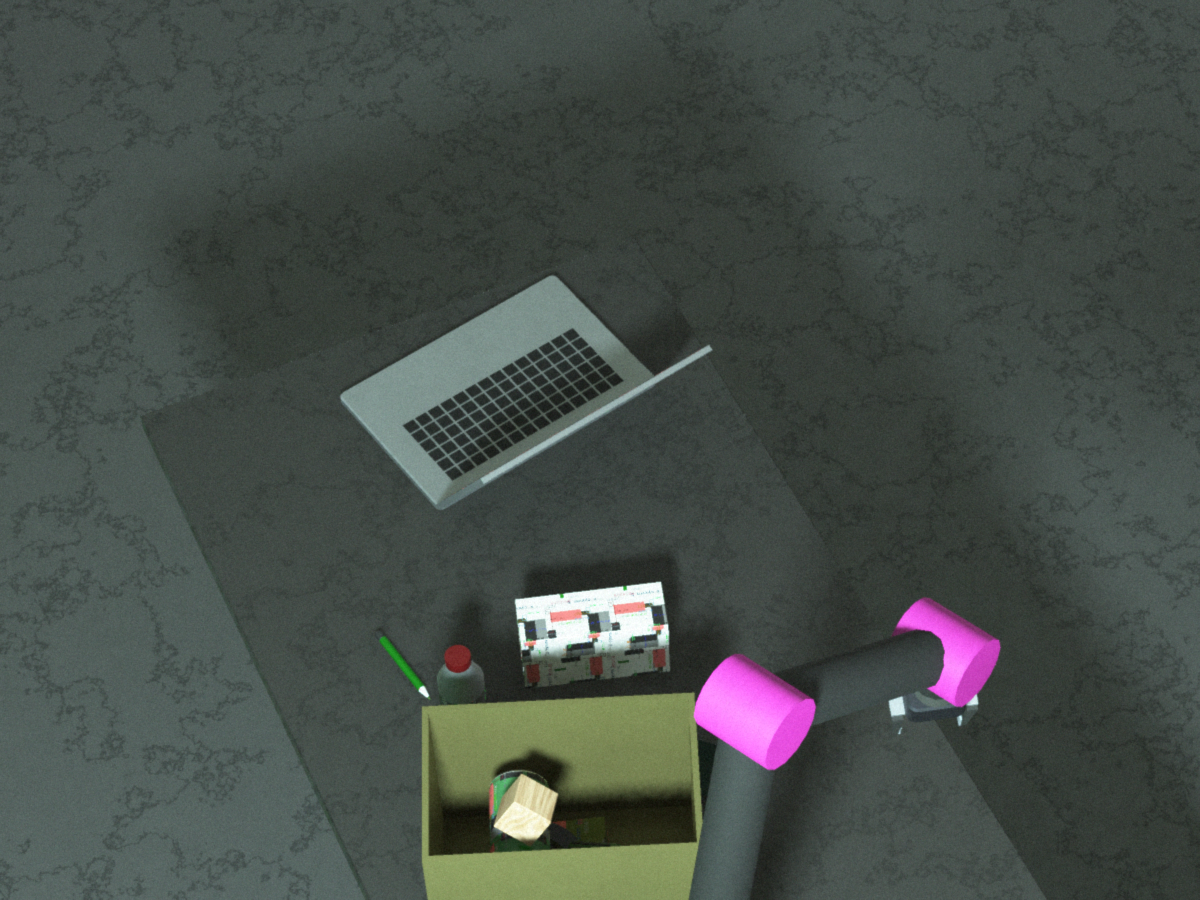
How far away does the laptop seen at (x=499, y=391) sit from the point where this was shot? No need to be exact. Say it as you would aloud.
Fourteen feet
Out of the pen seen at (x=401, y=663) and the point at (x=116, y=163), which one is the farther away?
The point at (x=116, y=163)
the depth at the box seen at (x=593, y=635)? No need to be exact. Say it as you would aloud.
Thirteen feet
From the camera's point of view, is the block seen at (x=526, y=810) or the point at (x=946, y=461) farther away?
The point at (x=946, y=461)
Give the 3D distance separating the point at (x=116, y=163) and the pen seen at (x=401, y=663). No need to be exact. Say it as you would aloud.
Six feet
